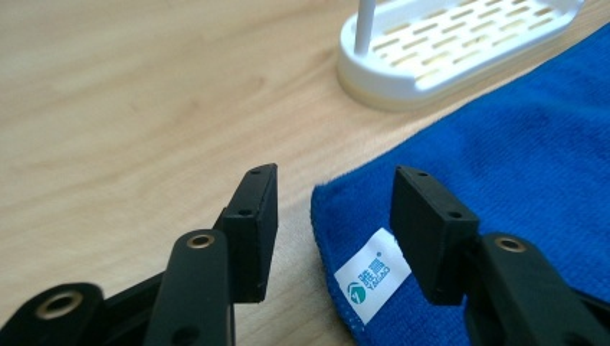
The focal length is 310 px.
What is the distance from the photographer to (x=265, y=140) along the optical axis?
0.554 feet

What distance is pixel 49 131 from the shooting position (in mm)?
177

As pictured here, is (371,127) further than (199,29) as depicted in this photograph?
No

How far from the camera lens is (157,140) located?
0.171m

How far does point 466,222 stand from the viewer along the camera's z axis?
7.0cm

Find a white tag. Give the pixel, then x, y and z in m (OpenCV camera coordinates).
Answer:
[373,276], at (0.027, 0.041, 0.124)

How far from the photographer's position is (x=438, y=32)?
0.651 feet

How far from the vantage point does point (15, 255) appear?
0.448ft

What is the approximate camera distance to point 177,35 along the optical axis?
0.740 ft

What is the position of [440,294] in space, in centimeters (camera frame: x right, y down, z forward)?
(3.3, 3.0, 7.6)

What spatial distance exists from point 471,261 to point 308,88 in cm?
14.5

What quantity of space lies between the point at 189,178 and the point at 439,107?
142 millimetres

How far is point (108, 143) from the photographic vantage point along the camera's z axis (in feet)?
0.560

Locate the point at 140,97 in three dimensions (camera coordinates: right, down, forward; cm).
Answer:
(-10.1, -4.7, 19.0)

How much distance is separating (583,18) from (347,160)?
0.217m

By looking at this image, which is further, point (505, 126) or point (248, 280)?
point (505, 126)

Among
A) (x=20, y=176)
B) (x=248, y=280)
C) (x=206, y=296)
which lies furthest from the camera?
(x=20, y=176)

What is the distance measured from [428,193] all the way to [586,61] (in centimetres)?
19.7
